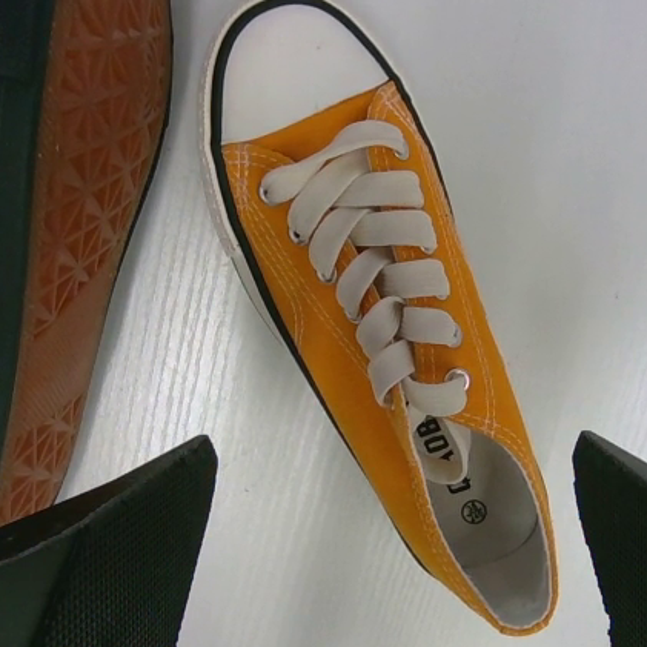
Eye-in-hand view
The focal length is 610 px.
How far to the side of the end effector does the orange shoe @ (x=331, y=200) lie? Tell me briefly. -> Approximately 2.0 cm left.
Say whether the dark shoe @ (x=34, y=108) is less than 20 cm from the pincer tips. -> yes
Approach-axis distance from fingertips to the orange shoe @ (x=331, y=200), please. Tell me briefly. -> 9.3 cm.
